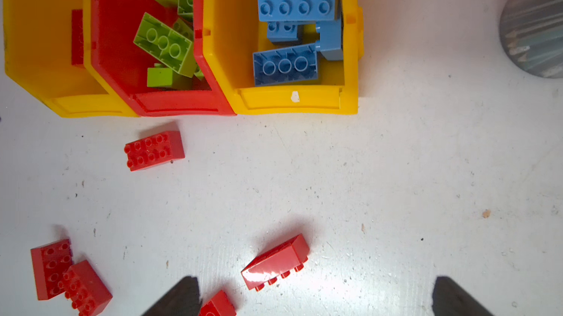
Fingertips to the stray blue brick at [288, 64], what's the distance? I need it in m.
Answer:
About 0.203 m
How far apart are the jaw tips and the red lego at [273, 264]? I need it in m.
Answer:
About 0.164 m
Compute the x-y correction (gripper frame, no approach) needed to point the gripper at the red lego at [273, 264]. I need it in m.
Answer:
0.035 m left, 0.117 m down
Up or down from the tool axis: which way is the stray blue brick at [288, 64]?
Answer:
Up
